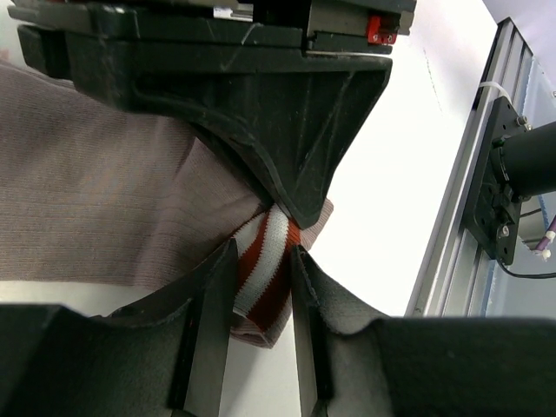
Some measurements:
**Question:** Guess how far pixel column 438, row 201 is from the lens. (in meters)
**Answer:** 0.284

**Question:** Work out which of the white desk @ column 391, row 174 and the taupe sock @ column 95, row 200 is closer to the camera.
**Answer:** taupe sock

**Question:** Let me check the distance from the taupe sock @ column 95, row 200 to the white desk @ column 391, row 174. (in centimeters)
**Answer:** 20.0

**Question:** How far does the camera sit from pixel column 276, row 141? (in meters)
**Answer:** 0.109

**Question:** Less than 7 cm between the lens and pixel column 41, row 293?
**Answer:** nope

